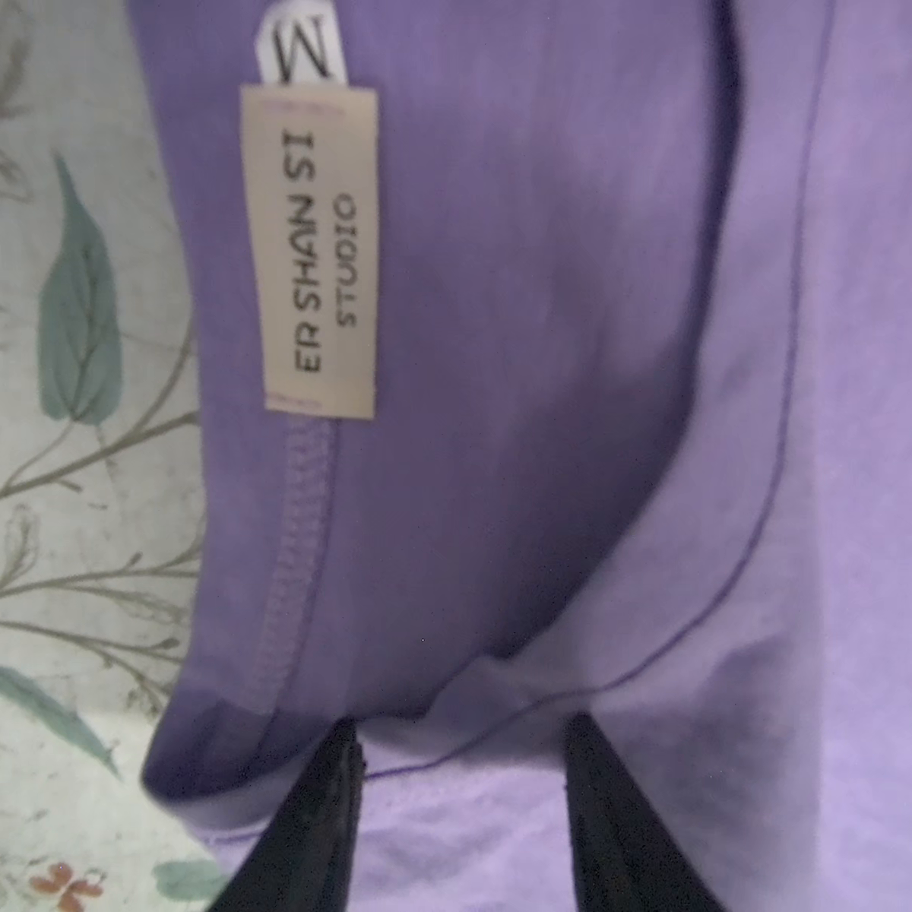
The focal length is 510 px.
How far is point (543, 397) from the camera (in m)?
0.077
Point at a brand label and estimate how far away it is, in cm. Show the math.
Location: (321, 253)
Edges: (253, 252), (377, 251)
Size in the image = √((377 − 253)² + (252 − 251)²) = 124 px
Real size ≈ 1.7 cm
Depth = focal length × real size / size in the image = 510 × 1.7 / 124 = 7.0 cm
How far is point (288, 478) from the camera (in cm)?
8.1
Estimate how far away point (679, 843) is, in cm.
9.9
